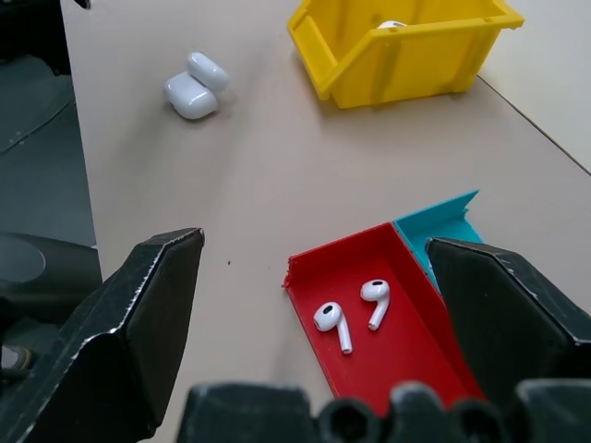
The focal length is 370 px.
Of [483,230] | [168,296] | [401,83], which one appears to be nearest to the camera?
[168,296]

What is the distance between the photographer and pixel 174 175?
11.05 inches

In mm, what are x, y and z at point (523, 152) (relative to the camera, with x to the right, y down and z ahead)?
(199, -57, 309)

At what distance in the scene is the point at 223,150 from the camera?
298 millimetres

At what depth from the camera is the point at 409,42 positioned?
28.4 centimetres

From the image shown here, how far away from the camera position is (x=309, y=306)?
0.725 feet

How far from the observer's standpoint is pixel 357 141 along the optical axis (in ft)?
1.01

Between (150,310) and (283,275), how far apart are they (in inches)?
6.81

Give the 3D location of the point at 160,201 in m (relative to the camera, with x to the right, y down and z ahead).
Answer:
(-0.095, -0.013, 0.266)

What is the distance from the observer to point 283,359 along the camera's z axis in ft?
0.67

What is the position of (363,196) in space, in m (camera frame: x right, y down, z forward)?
(0.055, -0.018, 0.274)

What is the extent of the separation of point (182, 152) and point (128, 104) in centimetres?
8.3

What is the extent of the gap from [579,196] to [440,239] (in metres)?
0.26

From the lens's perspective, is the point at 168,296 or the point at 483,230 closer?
the point at 168,296

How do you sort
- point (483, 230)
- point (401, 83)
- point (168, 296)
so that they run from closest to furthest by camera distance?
1. point (168, 296)
2. point (483, 230)
3. point (401, 83)

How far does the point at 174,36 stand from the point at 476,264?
1.359ft

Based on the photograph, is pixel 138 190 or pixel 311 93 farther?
pixel 311 93

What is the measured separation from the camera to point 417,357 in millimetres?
205

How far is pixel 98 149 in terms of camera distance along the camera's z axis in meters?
0.29

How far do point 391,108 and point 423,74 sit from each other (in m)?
0.04

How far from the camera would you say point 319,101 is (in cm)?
33.7

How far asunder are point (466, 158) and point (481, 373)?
10.35 inches
